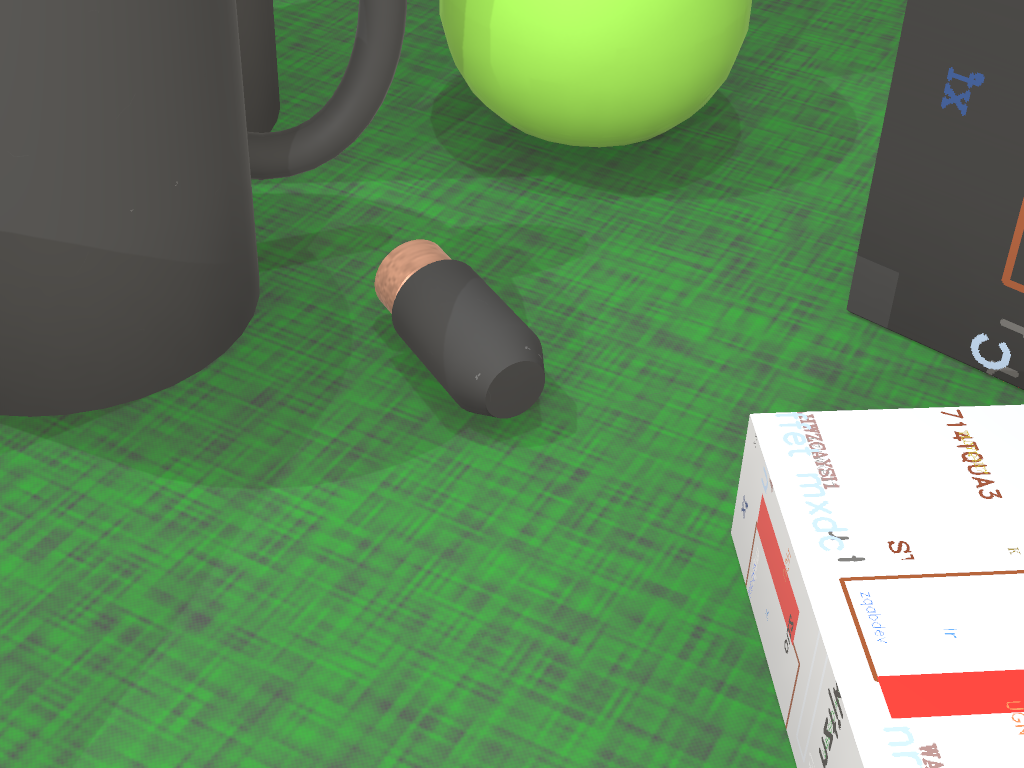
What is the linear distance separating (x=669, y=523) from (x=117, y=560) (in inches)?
3.90

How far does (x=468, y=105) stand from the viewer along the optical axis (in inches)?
16.18

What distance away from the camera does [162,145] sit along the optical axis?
0.935 feet

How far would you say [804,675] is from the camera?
0.782 feet

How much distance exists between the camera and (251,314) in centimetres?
33.3

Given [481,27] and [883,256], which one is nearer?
[883,256]

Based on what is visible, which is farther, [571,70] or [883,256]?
[571,70]

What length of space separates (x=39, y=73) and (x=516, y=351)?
99mm

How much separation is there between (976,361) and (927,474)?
0.08 meters

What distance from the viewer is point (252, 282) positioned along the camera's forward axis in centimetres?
33.2

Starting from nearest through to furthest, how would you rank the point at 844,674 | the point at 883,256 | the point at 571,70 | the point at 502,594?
the point at 844,674 < the point at 502,594 < the point at 883,256 < the point at 571,70

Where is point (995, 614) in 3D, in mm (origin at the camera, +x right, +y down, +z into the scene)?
(71, 34, 232)

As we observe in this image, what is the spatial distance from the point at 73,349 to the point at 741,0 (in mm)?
174

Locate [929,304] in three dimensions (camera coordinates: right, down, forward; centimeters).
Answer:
(8.7, -1.7, 32.7)

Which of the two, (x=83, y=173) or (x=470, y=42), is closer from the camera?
(x=83, y=173)

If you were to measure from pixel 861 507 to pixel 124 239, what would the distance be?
14.1 cm

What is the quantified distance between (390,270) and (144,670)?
102 millimetres

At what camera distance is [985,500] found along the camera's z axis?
9.89 inches

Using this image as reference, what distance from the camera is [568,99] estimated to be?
0.36 meters

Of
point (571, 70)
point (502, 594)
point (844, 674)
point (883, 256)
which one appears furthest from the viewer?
point (571, 70)

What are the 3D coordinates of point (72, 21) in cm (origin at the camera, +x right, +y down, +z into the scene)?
(-7.3, -6.0, 26.1)

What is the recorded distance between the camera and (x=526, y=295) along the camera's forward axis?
1.128ft

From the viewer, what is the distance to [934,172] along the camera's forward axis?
1.020ft
